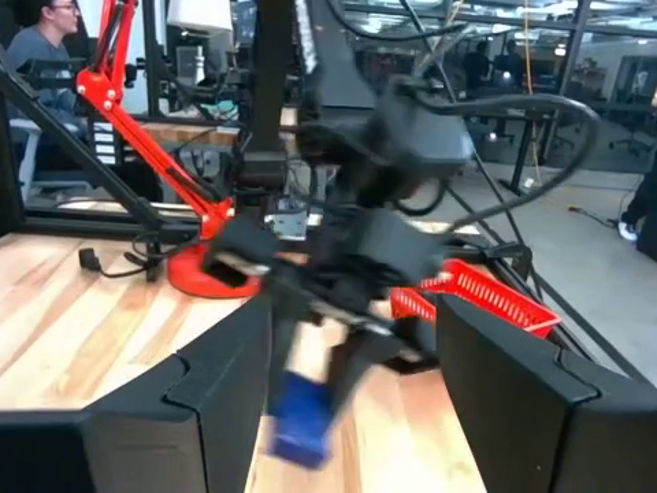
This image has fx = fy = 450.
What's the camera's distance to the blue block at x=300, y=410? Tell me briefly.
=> 265 mm from the camera.
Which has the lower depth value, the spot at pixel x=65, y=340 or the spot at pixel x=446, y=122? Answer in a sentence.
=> The spot at pixel x=446, y=122 is in front.
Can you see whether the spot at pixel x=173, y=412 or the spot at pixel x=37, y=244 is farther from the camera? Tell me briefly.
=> The spot at pixel x=37, y=244, I'd say.
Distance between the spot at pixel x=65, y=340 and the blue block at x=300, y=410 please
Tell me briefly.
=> ~296 mm
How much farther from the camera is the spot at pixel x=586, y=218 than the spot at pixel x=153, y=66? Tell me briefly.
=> Looks like 2247 mm.
